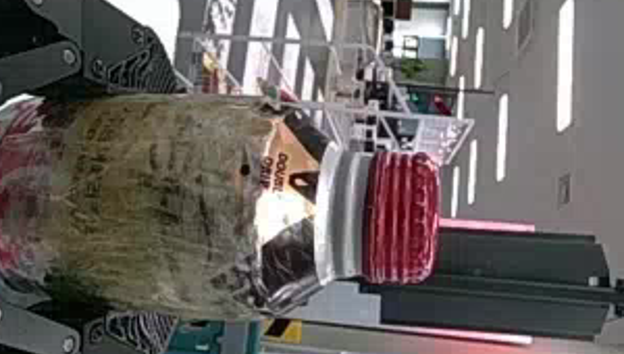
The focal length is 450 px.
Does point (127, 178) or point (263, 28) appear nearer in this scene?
point (127, 178)

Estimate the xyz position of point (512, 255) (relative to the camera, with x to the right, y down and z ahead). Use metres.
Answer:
(0.646, 0.251, 1.394)

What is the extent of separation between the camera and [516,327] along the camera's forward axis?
139.5cm

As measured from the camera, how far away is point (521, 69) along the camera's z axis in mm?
5455

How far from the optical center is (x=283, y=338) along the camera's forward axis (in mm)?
2130

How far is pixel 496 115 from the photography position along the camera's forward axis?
6005mm

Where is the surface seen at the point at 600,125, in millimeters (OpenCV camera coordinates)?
(2272, -405, 3406)

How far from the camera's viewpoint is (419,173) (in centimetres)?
13.0

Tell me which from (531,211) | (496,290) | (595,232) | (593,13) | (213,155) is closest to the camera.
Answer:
(213,155)

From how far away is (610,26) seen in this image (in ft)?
11.616

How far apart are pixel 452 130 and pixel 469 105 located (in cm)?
591.2

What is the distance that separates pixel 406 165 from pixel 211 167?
0.181ft

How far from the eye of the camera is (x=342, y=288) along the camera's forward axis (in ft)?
7.079

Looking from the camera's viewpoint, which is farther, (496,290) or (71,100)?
(496,290)

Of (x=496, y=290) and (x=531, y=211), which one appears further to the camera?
(x=531, y=211)

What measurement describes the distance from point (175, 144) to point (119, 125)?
0.022 meters

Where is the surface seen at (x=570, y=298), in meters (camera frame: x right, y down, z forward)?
(0.776, 0.364, 1.275)

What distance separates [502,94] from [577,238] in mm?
4968

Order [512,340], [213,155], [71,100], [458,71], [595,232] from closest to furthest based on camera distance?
[213,155] < [71,100] < [512,340] < [595,232] < [458,71]

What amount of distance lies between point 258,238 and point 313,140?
0.033 meters

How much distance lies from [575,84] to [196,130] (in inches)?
181.80

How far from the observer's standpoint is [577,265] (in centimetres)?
133.8

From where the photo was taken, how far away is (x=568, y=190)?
3.702 m
